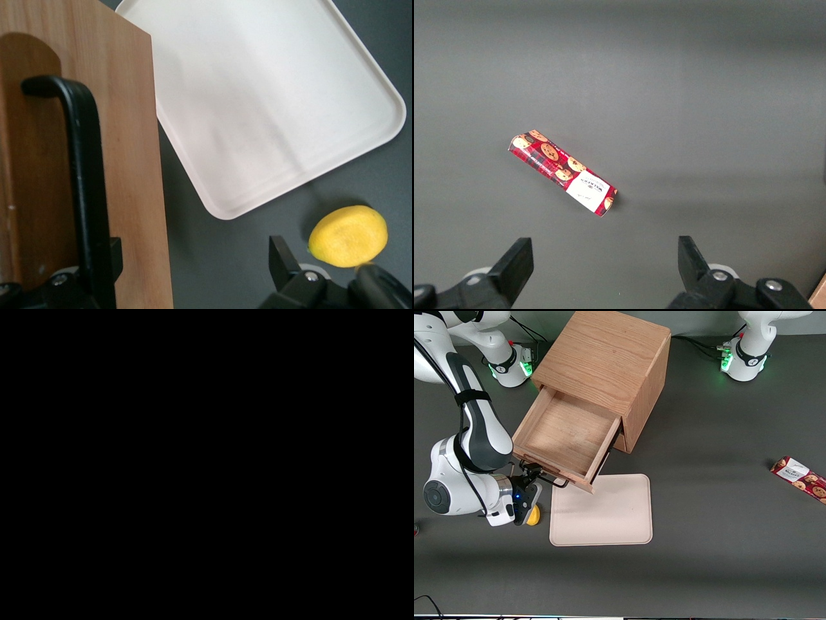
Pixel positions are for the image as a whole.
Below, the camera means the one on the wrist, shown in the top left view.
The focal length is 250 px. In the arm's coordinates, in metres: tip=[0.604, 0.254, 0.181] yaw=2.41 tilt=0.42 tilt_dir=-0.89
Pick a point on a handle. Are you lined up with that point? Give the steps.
Handle: at (83, 180)
Spot straight below the gripper: (262, 184)
Error right in the picture ≈ -0.019 m
Error up in the picture ≈ 0.046 m
Picture right, in the arm's axes = (cos(yaw), sin(yaw)) = (cos(2.41), sin(2.41)) = (-0.744, 0.668)
Picture up, in the arm's axes = (-sin(yaw), cos(yaw)) = (-0.668, -0.744)
Move = error right × picture right + error up × picture up = -0.019 × (-0.744, 0.668) + 0.046 × (-0.668, -0.744) = (-0.017, -0.047) m
New position = tip + move = (0.604, 0.254) + (-0.017, -0.047) = (0.587, 0.207) m
Distance to move = √((-0.017)² + (-0.047)²) = 0.050 m
Lined up (within 0.02 m)? 0.050 ≥ 0.02, so no
